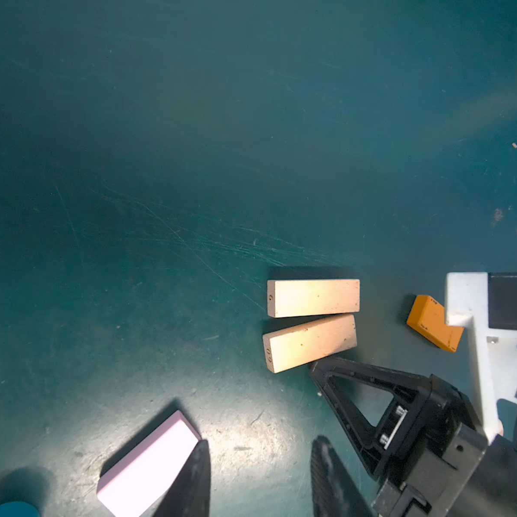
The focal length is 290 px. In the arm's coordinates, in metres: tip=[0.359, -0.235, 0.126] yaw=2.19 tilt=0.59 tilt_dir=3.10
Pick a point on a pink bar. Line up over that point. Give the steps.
Pink bar: pixel (148, 465)
Spot straight below the gripper: (197, 356)
Offset right in the image ≈ -0.031 m
Offset up in the image ≈ -0.056 m
Image right, in the arm's axes = (cos(yaw), sin(yaw)) = (cos(2.19), sin(2.19)) = (-0.580, 0.814)
Image up, in the arm's axes = (-sin(yaw), cos(yaw)) = (-0.814, -0.580)
Move = offset right * image right + offset up * image up = -0.031 * (-0.580, 0.814) + (-0.056) * (-0.814, -0.580) = (0.064, 0.007) m
Target = tip + move = (0.359, -0.235) + (0.064, 0.007) = (0.423, -0.228) m
Length of the move = sqrt(0.064^2 + 0.007^2) = 0.064 m
Lined up already (within 0.02 m)? 0.064 >= 0.02, so no
